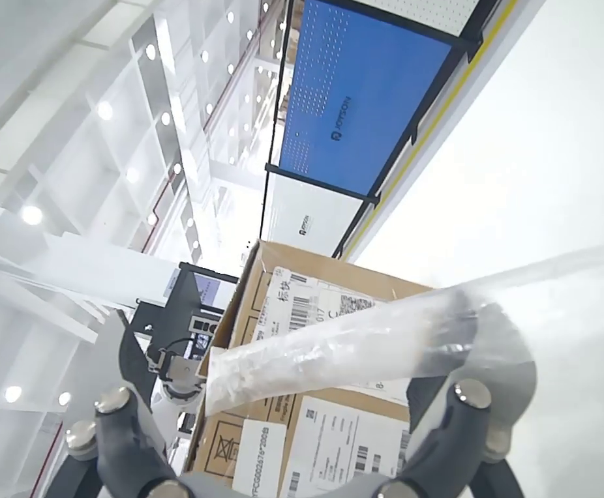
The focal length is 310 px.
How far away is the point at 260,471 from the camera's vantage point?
189 mm

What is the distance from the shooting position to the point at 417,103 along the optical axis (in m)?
2.26

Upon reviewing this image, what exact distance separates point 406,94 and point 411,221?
7.071 ft

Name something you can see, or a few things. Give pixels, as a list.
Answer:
- clear tape strip [360, 325]

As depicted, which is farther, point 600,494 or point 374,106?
point 374,106

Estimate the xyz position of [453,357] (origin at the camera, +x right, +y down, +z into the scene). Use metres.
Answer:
(0.040, 0.030, 0.080)

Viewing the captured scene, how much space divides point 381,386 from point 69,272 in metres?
4.39

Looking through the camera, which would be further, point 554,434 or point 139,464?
point 554,434

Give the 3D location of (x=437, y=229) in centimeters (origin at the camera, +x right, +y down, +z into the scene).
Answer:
(13.2, -1.5, 30.9)

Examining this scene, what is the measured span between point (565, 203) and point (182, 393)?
21.44 inches

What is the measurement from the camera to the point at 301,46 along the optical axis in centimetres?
203.6

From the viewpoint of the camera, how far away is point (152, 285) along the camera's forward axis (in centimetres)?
370.5

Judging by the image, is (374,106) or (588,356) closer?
(588,356)

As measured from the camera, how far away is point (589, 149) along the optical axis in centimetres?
15.6

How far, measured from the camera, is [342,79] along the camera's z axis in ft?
7.14

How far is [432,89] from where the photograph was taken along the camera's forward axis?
7.079 ft

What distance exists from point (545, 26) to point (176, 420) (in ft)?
2.28

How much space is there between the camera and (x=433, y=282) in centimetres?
28.6
